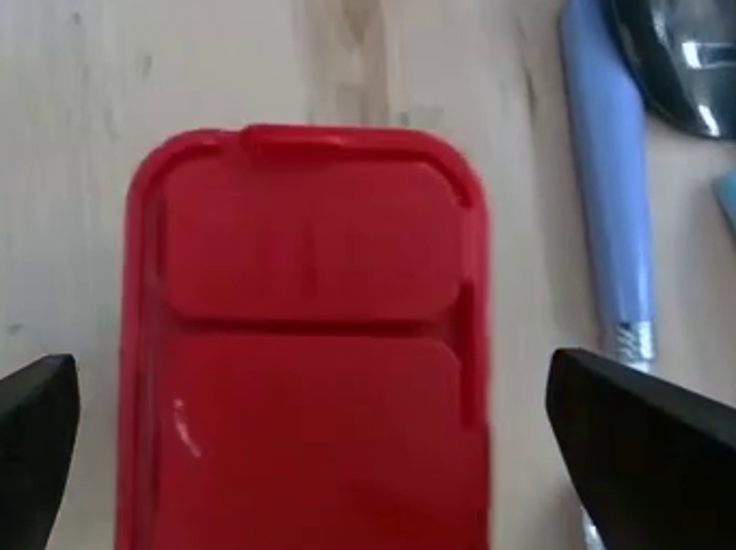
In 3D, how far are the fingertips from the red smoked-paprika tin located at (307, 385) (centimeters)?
2.4
